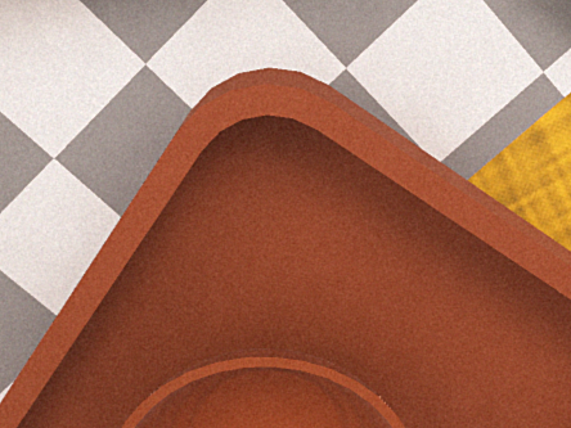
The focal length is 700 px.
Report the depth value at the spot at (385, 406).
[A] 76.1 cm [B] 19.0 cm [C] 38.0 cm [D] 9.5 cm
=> B
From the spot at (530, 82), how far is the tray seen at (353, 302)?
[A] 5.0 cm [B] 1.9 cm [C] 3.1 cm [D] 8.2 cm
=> D
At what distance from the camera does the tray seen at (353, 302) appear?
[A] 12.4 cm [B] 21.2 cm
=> B
